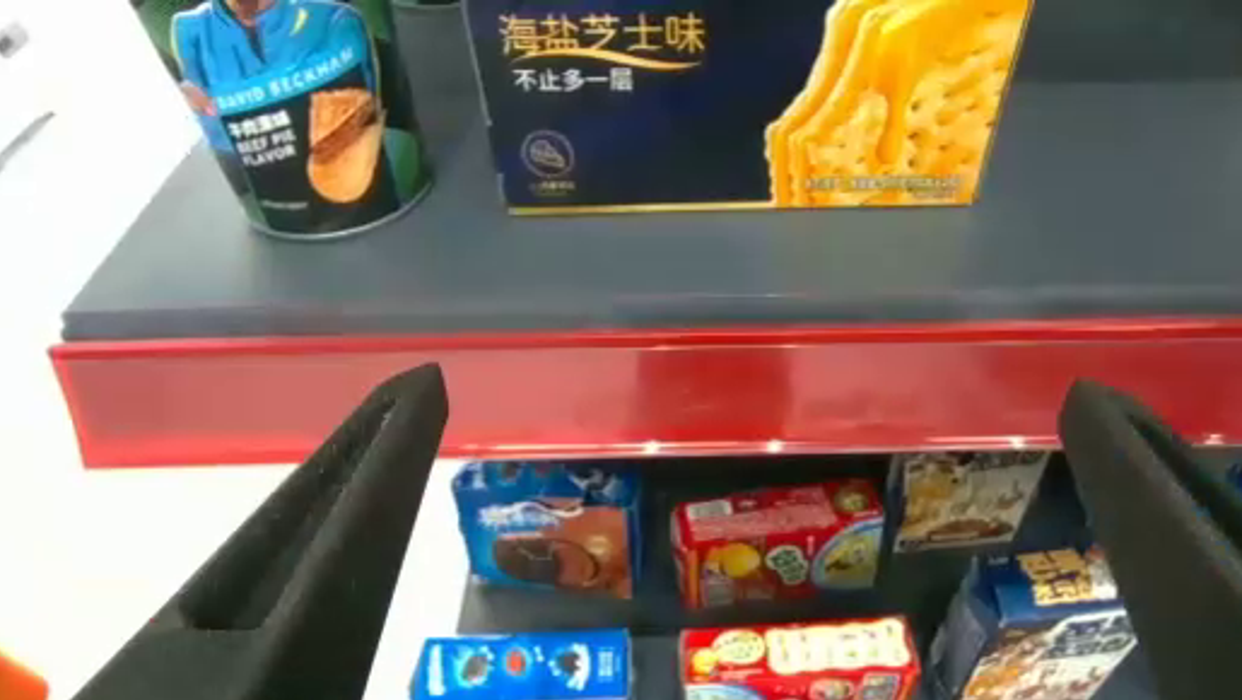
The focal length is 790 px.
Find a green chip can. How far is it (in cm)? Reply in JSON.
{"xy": [305, 109], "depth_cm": 24.8}
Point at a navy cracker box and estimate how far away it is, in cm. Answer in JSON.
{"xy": [748, 97], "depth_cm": 25.8}
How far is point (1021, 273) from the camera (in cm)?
27.1
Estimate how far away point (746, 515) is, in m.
0.597
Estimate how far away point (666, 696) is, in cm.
58.0
